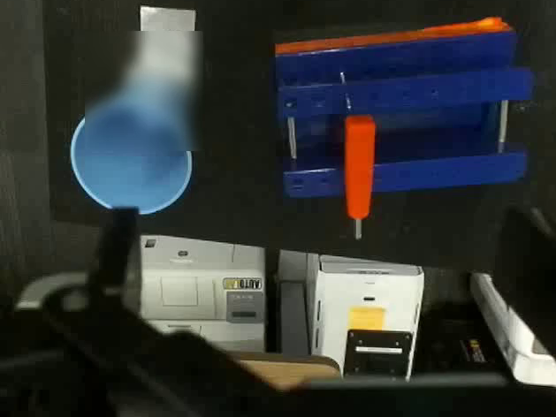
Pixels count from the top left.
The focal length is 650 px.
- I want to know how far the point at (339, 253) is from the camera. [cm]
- 69.7 cm.
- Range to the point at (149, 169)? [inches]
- 22.2 in.
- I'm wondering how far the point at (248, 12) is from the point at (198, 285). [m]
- 1.124 m.
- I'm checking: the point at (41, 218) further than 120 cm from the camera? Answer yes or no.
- Yes.
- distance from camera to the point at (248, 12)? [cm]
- 57.8 cm.
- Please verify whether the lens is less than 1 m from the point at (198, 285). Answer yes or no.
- No.
